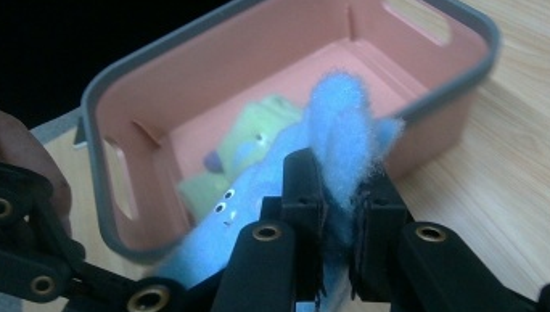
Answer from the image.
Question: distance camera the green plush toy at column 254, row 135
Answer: The green plush toy at column 254, row 135 has a depth from the camera of 10.4 in.

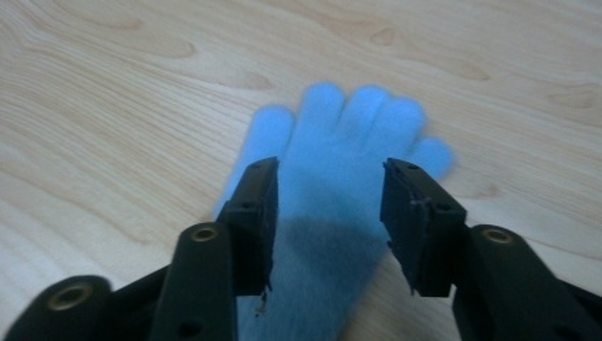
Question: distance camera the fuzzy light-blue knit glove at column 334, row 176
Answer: The fuzzy light-blue knit glove at column 334, row 176 has a depth from the camera of 4.5 in.

